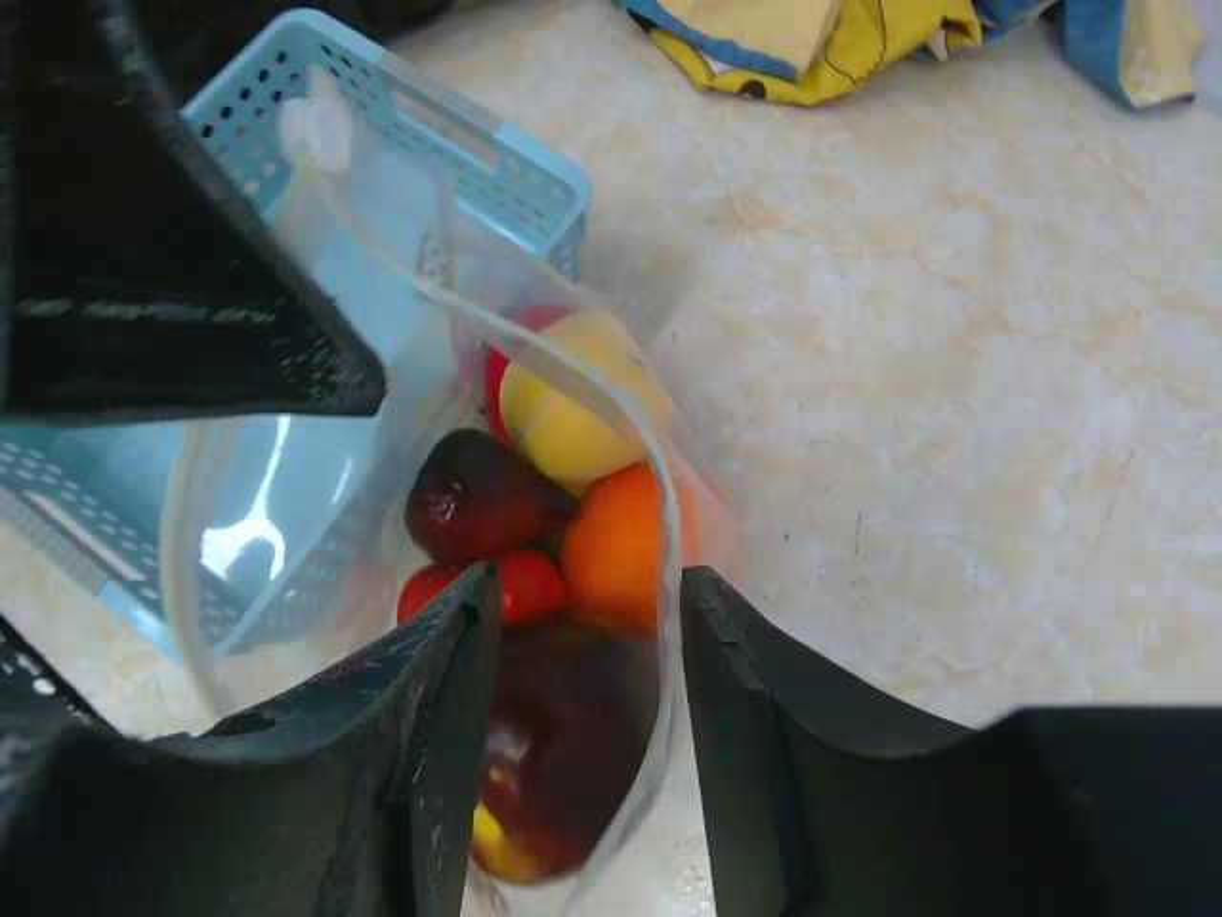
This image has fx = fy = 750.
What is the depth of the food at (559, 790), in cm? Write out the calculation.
True size ≈ 7.1 cm
Endpoints: (544, 880), (587, 627)
Apparent size = sqrt((587 - 544)^2 + (880 - 627)^2) = 257 px
Depth = focal length * true size / apparent size = 750 * 7.1 / 257 = 20.7 cm
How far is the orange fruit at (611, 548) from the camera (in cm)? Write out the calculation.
True size ≈ 3.8 cm
Endpoints: (562, 548), (661, 548)
Apparent size = 661 - 562 = 99 px
Depth = focal length * true size / apparent size = 750 * 3.8 / 99 = 28.8 cm
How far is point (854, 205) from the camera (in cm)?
46.4
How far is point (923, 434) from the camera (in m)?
0.424
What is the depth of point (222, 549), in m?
0.411
